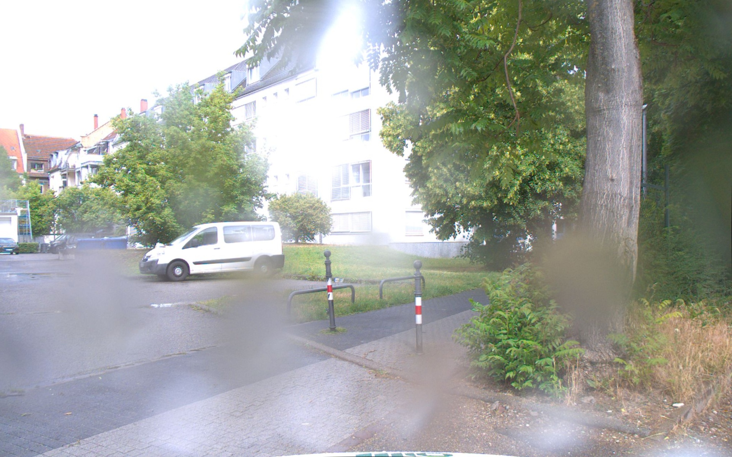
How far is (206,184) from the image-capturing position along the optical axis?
27.6 meters

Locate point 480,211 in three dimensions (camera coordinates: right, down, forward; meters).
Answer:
(3.61, -0.43, 20.54)

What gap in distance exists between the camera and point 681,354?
551 centimetres

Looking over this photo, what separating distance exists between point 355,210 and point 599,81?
34.5m

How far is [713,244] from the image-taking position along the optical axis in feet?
32.0

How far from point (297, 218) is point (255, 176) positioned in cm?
906

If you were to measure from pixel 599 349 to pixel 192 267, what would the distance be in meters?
17.2

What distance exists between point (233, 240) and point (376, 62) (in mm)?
14642

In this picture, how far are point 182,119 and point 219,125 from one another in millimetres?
1884

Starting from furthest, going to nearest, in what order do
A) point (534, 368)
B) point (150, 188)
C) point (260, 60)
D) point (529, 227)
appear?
point (150, 188) → point (529, 227) → point (260, 60) → point (534, 368)

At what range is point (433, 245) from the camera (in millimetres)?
39068

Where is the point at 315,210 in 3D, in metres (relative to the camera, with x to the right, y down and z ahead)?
(-3.43, -0.81, 37.54)

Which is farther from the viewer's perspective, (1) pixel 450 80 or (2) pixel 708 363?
(1) pixel 450 80

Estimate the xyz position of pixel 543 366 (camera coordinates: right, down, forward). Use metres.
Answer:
(1.46, 1.15, 5.23)

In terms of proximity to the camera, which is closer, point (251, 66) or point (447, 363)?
point (447, 363)

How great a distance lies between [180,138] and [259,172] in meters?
3.78

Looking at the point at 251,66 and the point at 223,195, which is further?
the point at 223,195

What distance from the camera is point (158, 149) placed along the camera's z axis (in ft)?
100

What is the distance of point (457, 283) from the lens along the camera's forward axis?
1629cm

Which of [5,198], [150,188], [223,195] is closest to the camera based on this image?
[150,188]

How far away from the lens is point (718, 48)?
21.6ft

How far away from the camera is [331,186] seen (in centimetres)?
4208

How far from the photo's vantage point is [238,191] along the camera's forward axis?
94.0ft
